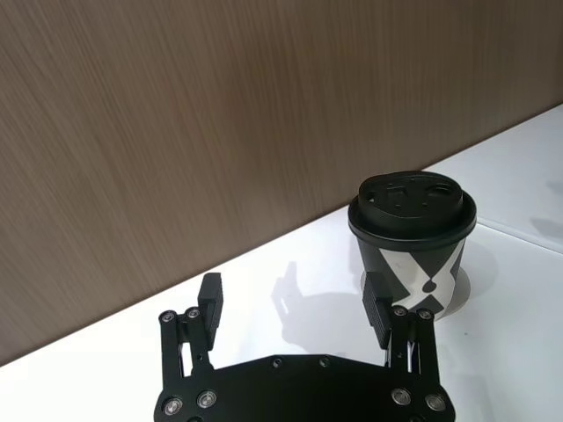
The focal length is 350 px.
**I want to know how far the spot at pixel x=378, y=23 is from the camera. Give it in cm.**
38.5 cm.

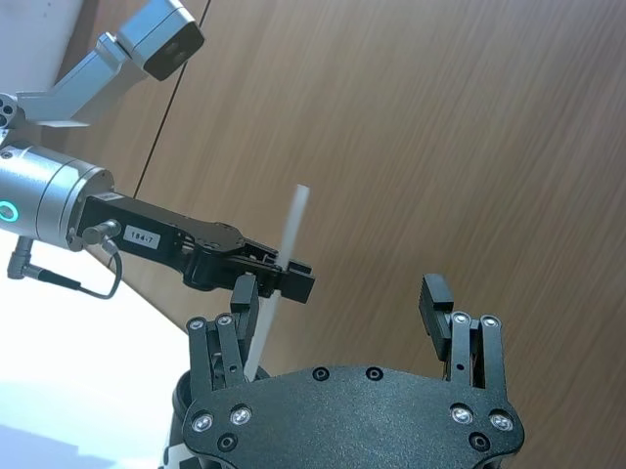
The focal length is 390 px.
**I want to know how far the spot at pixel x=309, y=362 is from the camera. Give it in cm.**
46.3 cm.

